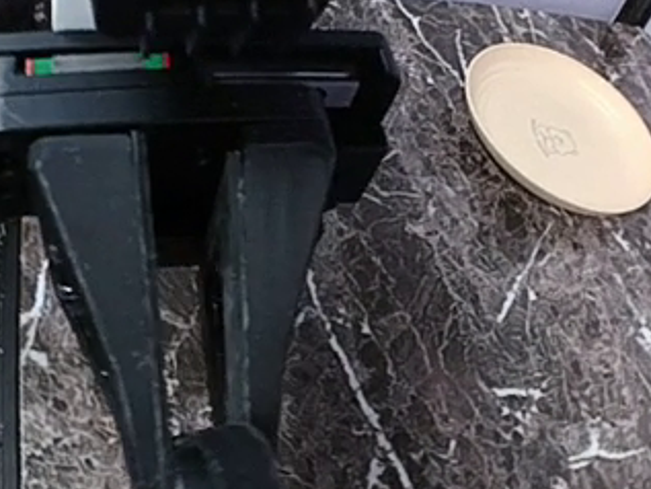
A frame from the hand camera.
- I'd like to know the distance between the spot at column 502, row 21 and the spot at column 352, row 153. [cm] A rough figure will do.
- 62 centimetres
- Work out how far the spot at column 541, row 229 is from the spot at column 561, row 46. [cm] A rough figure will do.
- 27 centimetres
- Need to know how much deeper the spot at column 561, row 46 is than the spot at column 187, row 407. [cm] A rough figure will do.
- 33 centimetres
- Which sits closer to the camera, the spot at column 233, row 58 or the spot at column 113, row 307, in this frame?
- The spot at column 113, row 307
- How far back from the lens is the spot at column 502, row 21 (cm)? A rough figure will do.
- 71 centimetres
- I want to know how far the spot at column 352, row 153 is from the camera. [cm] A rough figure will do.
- 17 centimetres
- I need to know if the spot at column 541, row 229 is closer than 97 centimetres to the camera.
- Yes
